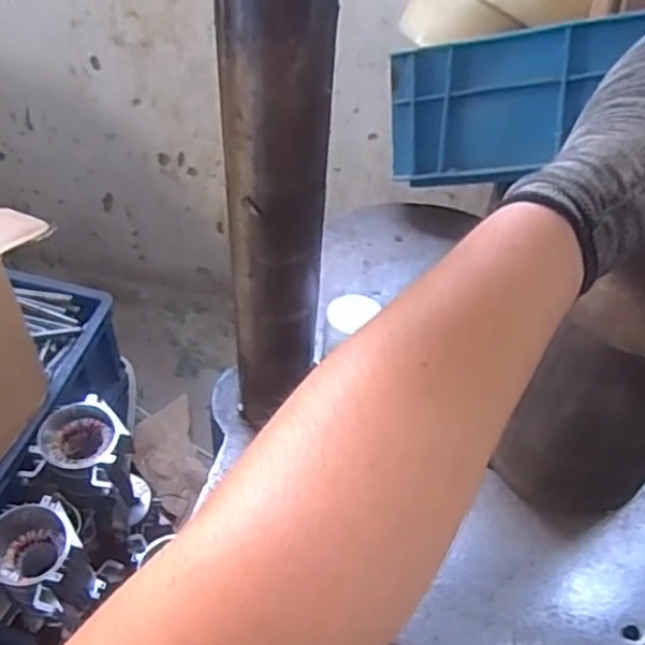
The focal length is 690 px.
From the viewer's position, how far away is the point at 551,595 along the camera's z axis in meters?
0.507

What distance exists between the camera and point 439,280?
299 mm

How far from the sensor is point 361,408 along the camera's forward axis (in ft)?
0.785

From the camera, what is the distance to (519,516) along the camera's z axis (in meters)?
0.552

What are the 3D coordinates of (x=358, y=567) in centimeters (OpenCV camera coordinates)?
(1.1, 7.7, 20.4)

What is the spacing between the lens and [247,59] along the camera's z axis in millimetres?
397

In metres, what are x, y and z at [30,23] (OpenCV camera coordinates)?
(-0.448, -0.426, 1.114)

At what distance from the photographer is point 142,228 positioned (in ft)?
4.271

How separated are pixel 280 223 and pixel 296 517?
0.974ft

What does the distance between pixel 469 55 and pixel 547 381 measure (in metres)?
0.357

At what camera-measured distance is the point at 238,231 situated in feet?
1.556

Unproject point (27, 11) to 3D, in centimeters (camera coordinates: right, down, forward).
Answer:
(-44.7, -43.8, 110.3)

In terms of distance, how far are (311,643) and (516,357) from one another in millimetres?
153

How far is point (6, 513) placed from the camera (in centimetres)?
69.9

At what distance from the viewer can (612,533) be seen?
0.551 metres

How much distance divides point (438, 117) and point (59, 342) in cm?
52.6
